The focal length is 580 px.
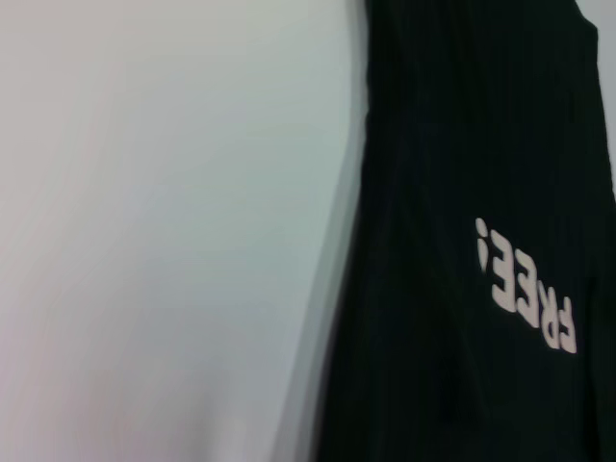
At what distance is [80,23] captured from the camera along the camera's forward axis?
7.55 inches

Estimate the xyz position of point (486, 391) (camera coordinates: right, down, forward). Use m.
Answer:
(0.108, 0.091, 0.345)

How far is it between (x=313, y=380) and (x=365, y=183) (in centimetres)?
10.9

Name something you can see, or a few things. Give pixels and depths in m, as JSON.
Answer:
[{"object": "shirt", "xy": [462, 144], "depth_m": 0.400}]

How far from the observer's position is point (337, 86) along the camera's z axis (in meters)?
0.301

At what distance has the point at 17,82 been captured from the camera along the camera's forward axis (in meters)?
0.171

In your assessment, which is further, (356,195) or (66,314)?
(356,195)

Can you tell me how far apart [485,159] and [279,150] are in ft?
0.731

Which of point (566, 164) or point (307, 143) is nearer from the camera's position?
point (307, 143)

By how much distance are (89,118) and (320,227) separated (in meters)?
0.113

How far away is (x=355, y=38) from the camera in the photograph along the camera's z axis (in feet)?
1.067

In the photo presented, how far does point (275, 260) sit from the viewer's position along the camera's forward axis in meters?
0.237

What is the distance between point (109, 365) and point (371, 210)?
0.528 ft

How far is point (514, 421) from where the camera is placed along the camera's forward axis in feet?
1.209

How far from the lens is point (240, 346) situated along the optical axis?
0.695 ft

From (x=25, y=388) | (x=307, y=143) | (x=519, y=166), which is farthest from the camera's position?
(x=519, y=166)

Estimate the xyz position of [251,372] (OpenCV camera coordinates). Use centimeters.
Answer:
(-1.8, 5.0, 21.3)

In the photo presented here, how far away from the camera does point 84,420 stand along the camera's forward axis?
0.163 m
